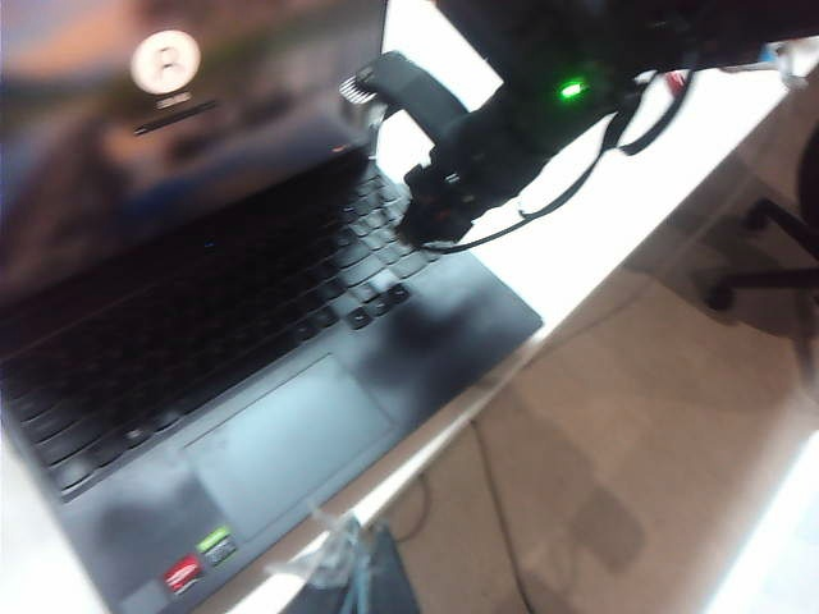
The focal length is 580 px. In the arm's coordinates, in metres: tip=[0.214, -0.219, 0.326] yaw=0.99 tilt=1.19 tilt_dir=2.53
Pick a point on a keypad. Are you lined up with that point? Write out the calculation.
Keypad: pixel (371, 275)
Spot straight below the gripper: below the picture
Offset right in the picture ≈ -0.010 m
Offset up in the picture ≈ 0.296 m
Picture right, in the arm's axes = (cos(yaw), sin(yaw)) = (cos(0.99), sin(0.99)) = (0.549, 0.836)
Picture up, in the arm's axes = (-sin(yaw), cos(yaw)) = (-0.836, 0.549)
Move = offset right * picture right + offset up * picture up = -0.010 * (0.549, 0.836) + 0.296 * (-0.836, 0.549) = (-0.253, 0.154) m
Target = tip + move = (0.214, -0.219) + (-0.253, 0.154) = (-0.039, -0.065) m
Length of the move = sqrt((-0.253)^2 + 0.154^2) = 0.296 m
Lined up (within 0.02 m)? 0.296 >= 0.02, so no
